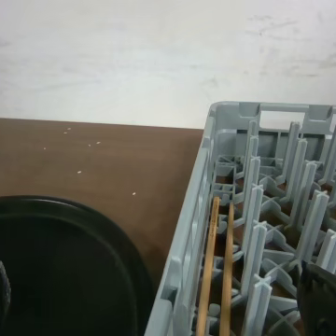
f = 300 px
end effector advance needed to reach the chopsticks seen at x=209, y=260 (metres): 0.163
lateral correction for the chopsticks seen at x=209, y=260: right
